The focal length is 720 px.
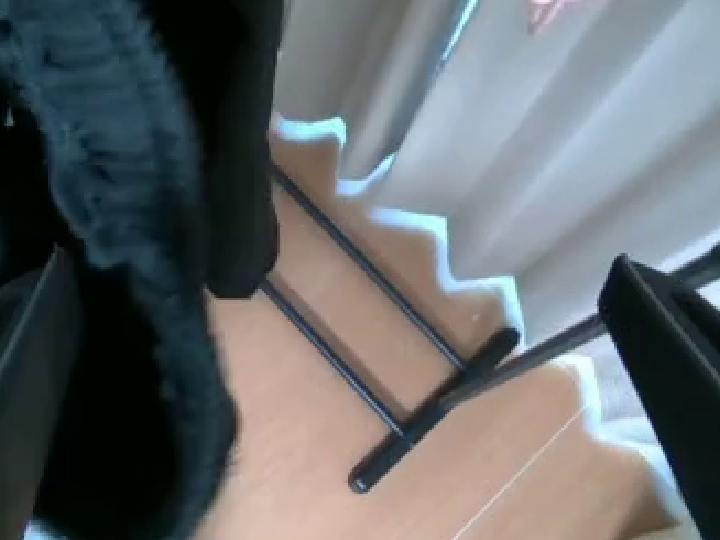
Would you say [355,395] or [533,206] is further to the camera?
[355,395]

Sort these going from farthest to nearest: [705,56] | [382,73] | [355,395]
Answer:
[355,395] > [382,73] > [705,56]

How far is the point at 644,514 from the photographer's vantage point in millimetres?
1294

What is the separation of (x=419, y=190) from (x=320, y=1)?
1.174 feet

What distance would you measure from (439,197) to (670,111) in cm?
50.3

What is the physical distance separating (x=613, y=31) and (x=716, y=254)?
330 mm

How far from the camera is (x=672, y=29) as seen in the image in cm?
71.2

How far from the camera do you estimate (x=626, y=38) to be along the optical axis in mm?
773

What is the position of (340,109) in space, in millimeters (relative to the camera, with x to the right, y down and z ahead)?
(-40, -298, 1365)

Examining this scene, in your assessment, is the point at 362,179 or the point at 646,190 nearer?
the point at 646,190

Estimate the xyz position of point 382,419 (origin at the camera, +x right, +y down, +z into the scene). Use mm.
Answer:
(37, 264, 1256)

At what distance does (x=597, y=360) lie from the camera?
1312 mm

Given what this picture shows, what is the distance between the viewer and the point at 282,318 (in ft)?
4.212

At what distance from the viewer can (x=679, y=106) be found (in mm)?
825

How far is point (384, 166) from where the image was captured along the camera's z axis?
1.354 metres

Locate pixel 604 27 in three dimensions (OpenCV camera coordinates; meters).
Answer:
(0.260, -0.259, 0.816)

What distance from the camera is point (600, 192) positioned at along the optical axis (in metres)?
1.021

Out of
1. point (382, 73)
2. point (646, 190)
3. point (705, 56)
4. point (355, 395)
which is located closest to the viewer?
point (705, 56)

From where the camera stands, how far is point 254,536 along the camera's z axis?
3.783 feet

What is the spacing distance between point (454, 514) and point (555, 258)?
463 millimetres

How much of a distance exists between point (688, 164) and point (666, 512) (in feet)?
2.349

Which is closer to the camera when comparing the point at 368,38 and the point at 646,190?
the point at 646,190

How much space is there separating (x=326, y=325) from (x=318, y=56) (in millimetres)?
461
